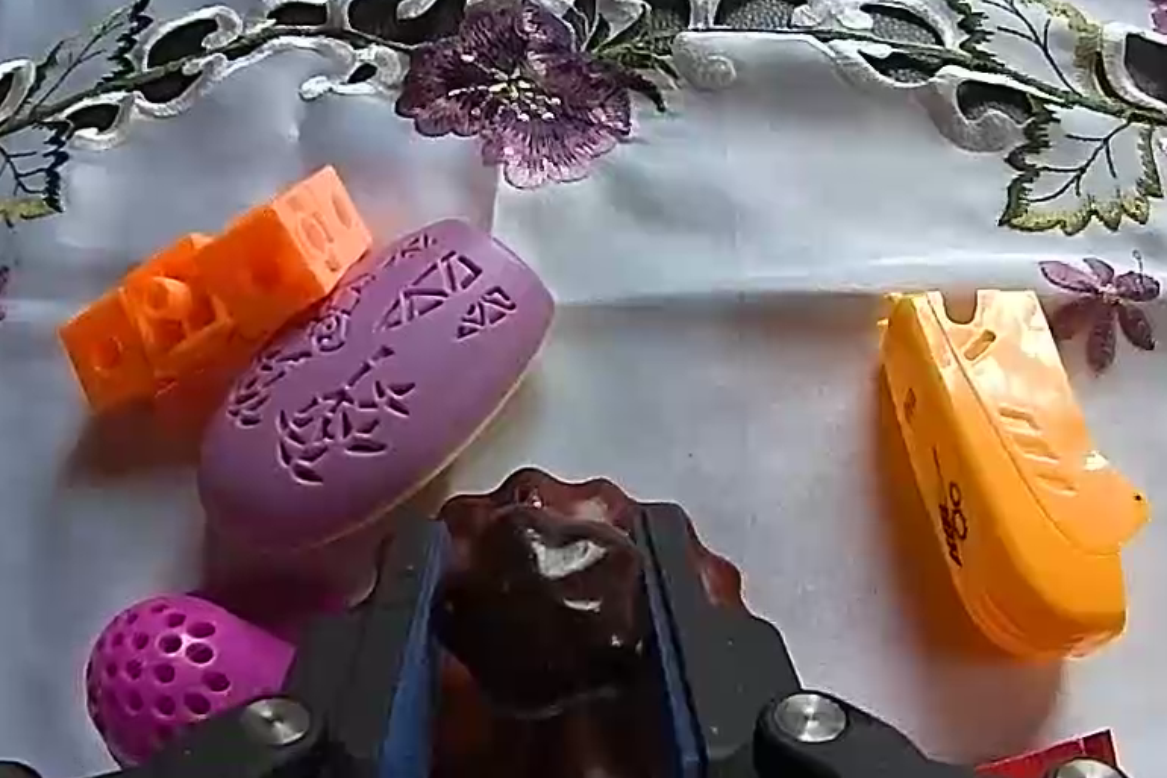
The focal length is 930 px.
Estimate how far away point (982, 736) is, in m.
0.133
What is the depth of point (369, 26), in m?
0.240
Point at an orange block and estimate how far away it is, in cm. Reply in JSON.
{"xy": [199, 308], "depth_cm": 16.7}
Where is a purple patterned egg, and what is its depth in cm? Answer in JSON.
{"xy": [367, 398], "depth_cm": 15.5}
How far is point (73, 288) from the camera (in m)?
0.206
